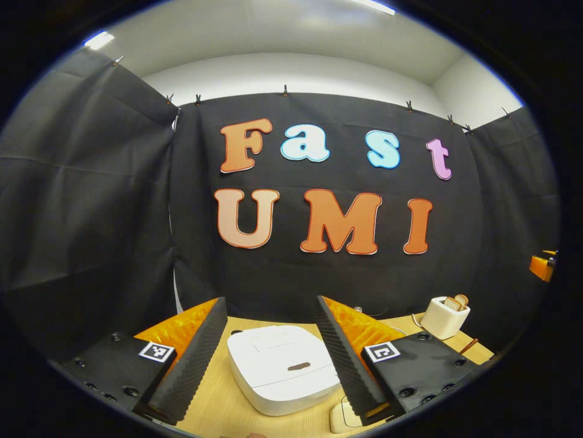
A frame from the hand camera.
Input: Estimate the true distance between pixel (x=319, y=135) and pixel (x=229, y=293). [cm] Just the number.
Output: 100.4
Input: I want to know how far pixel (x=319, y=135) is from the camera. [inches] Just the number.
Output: 34.0
